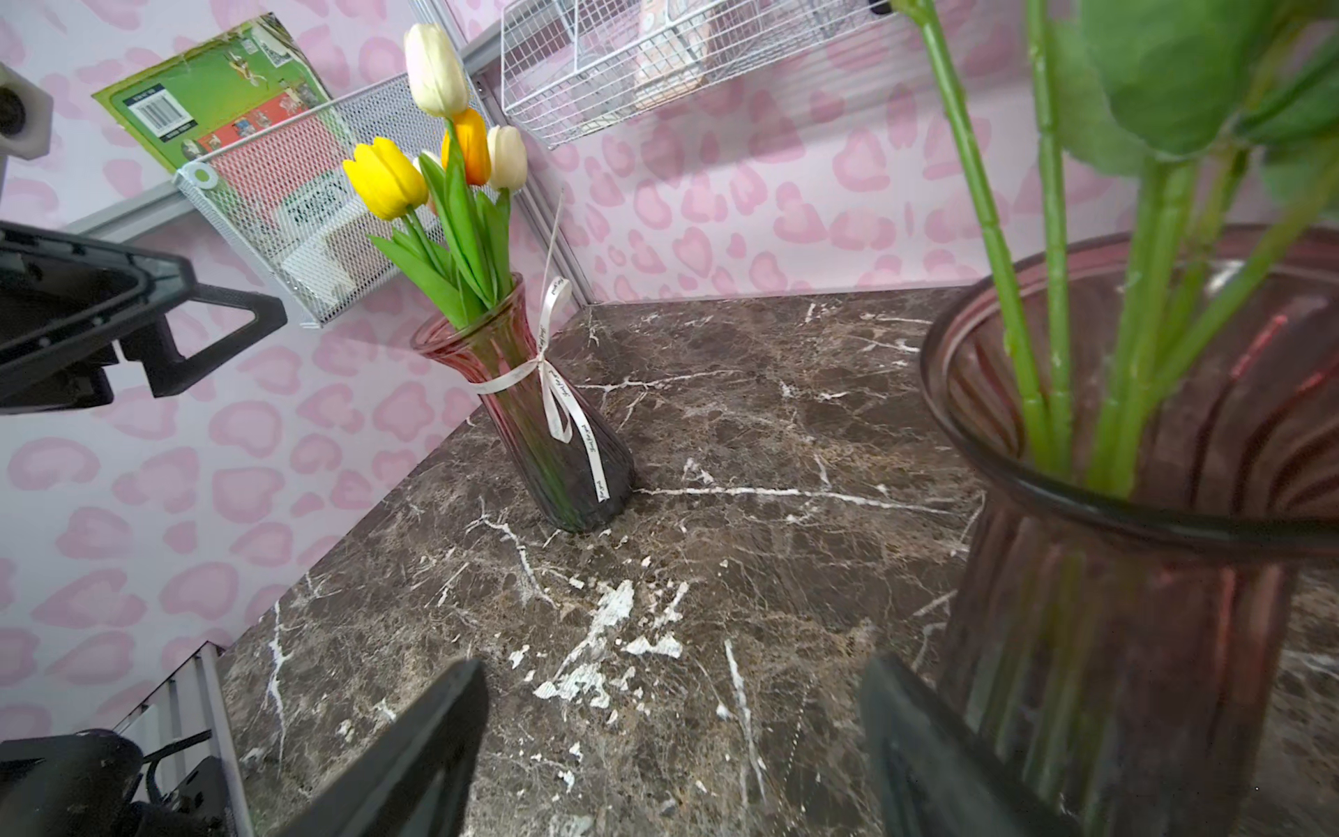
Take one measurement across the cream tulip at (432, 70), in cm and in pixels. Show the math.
Physical size ≈ 3.3 cm
Opposite edges: (409, 80), (459, 60)
Apparent size = √((459 - 409)² + (80 - 60)²) = 54 px
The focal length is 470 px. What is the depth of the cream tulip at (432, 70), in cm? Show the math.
Distance = focal length × physical size / apparent size = 470 × 3.3 / 54 = 28.7 cm
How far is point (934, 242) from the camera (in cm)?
52.5
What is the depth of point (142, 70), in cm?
50.4
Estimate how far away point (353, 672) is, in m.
0.455
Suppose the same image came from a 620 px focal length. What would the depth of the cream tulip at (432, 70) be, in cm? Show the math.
Distance = focal length × physical size / apparent size = 620 × 3.3 / 54 = 37.9 cm
